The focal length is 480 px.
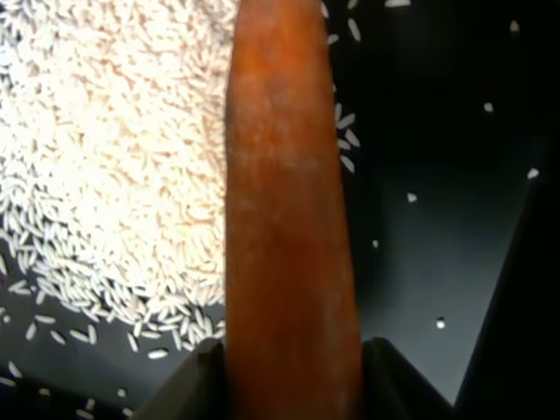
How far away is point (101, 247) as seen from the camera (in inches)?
5.99

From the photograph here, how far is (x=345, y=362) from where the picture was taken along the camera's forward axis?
0.264 feet

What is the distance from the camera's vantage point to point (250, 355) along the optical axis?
0.268 ft

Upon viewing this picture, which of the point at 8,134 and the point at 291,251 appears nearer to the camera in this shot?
the point at 291,251

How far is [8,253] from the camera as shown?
158mm

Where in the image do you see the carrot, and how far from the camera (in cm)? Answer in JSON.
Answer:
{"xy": [282, 163], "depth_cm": 8.6}

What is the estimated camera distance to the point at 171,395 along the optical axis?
0.071 metres

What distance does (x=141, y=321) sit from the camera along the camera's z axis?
15.5cm

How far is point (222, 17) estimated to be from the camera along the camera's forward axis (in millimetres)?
132

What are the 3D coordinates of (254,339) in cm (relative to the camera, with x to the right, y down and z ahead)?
(-0.4, 2.2, 8.2)

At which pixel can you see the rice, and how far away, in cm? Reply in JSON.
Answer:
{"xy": [77, 149], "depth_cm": 14.7}

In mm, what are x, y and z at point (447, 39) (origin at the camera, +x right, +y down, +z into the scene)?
(45, -46, 127)

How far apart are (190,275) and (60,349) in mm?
55

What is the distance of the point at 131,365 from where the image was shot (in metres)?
0.160

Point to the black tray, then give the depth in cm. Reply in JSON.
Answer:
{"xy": [464, 149], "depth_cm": 13.1}

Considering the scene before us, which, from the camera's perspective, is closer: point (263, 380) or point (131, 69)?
point (263, 380)

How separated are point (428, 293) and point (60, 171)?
0.117 m

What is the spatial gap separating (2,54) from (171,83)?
5.5 cm

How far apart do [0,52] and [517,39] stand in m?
0.149

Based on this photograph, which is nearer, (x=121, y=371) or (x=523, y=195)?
(x=523, y=195)
